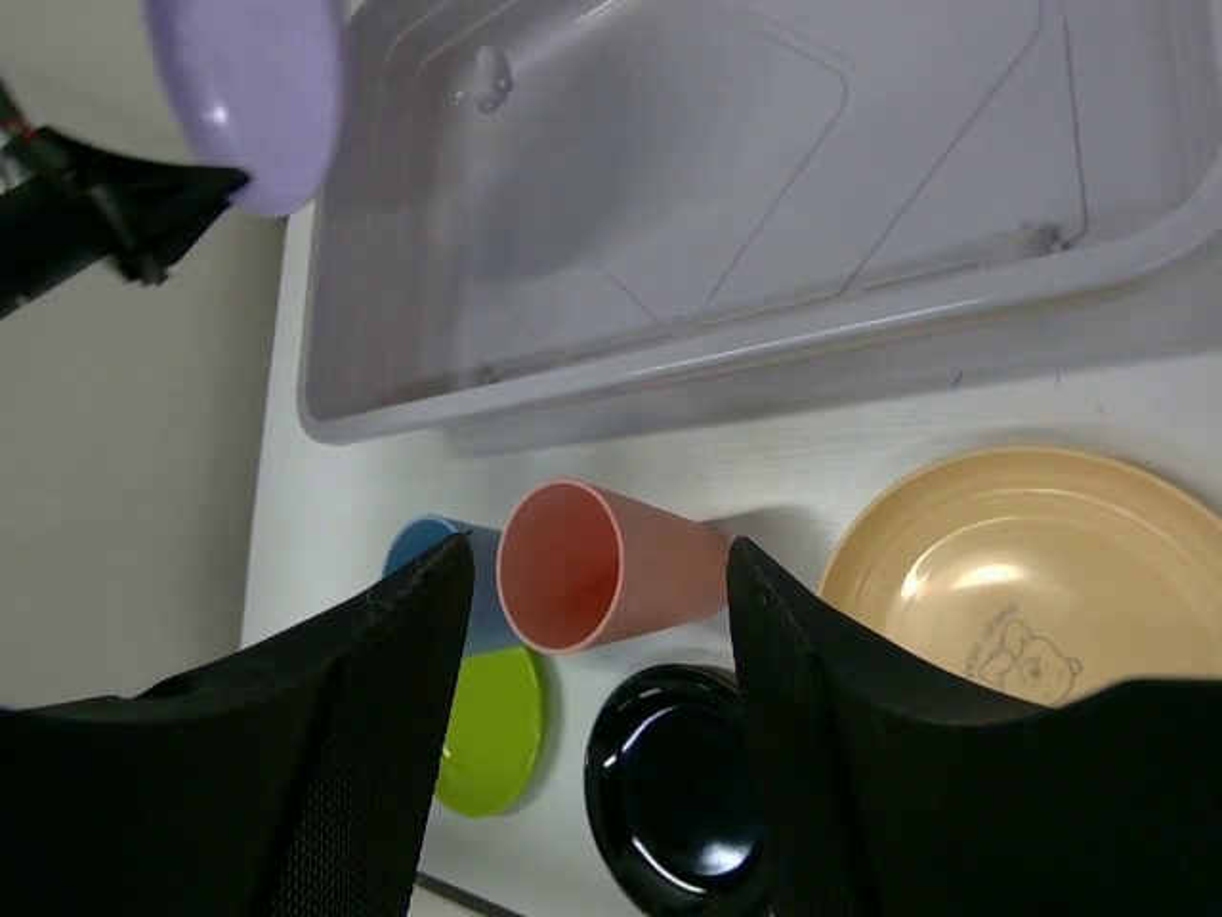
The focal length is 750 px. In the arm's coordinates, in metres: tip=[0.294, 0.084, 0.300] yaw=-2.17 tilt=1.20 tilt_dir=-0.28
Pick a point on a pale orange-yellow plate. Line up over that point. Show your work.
Pale orange-yellow plate: at (1054, 574)
Going straight down, the gripper lands at: (981, 588)
Error right in the image ≈ 0.033 m
Error up in the image ≈ 0.005 m
Image right, in the arm's axes = (cos(yaw), sin(yaw)) = (cos(-2.17), sin(-2.17)) = (-0.564, -0.826)
Image up, in the arm's axes = (-sin(yaw), cos(yaw)) = (0.826, -0.564)
Move = error right * image right + error up * image up = 0.033 * (-0.564, -0.826) + 0.005 * (0.826, -0.564) = (-0.014, -0.030) m
New position = tip + move = (0.294, 0.084) + (-0.014, -0.030) = (0.280, 0.054) m
Length of the move = sqrt((-0.014)^2 + (-0.030)^2) = 0.033 m
Lined up to begin with (within 0.02 m)? 0.033 >= 0.02, so no
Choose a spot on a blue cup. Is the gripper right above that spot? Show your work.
Blue cup: at (489, 635)
Going straight down, the gripper lands at: (981, 588)
Error right in the image ≈ -0.243 m
Error up in the image ≈ -0.025 m
Image right, in the arm's axes = (cos(yaw), sin(yaw)) = (cos(-2.17), sin(-2.17)) = (-0.564, -0.826)
Image up, in the arm's axes = (-sin(yaw), cos(yaw)) = (0.826, -0.564)
Move = error right * image right + error up * image up = -0.243 * (-0.564, -0.826) + (-0.025) * (0.826, -0.564) = (0.116, 0.215) m
New position = tip + move = (0.294, 0.084) + (0.116, 0.215) = (0.410, 0.299) m
Length of the move = sqrt(0.116^2 + 0.215^2) = 0.244 m
Lined up (within 0.02 m)? 0.244 >= 0.02, so no
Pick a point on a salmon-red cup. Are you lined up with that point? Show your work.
Salmon-red cup: at (600, 568)
Going straight down, the gripper lands at: (981, 588)
Error right in the image ≈ -0.194 m
Error up in the image ≈ 0.013 m
Image right, in the arm's axes = (cos(yaw), sin(yaw)) = (cos(-2.17), sin(-2.17)) = (-0.564, -0.826)
Image up, in the arm's axes = (-sin(yaw), cos(yaw)) = (0.826, -0.564)
Move = error right * image right + error up * image up = -0.194 * (-0.564, -0.826) + 0.013 * (0.826, -0.564) = (0.120, 0.153) m
New position = tip + move = (0.294, 0.084) + (0.120, 0.153) = (0.414, 0.237) m
Length of the move = sqrt(0.120^2 + 0.153^2) = 0.194 m
Lined up (within 0.02 m)? 0.194 >= 0.02, so no
